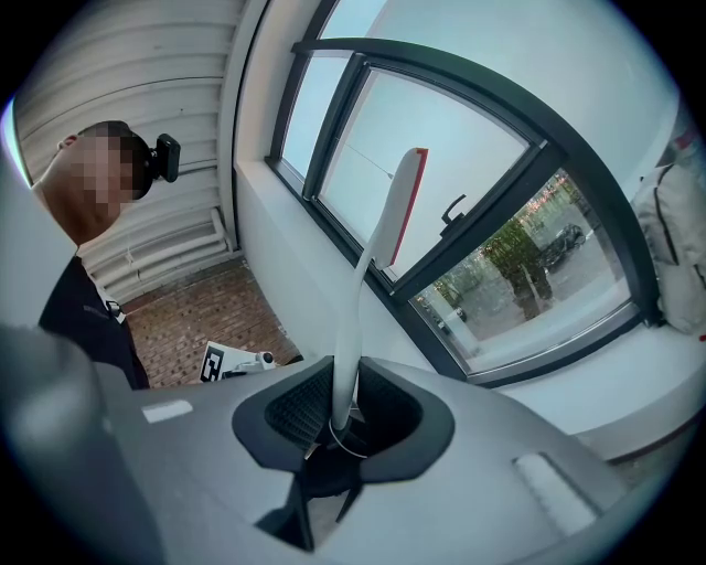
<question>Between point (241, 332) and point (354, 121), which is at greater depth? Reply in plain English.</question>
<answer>Point (241, 332).</answer>
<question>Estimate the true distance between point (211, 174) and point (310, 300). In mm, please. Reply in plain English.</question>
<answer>About 1486 millimeters apart.</answer>
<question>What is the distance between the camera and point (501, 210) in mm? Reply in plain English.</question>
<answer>397 millimeters, roughly.</answer>
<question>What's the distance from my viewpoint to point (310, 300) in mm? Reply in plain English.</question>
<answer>About 845 millimeters.</answer>
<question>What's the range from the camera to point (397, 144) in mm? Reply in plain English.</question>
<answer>Roughly 585 millimeters from the viewpoint.</answer>
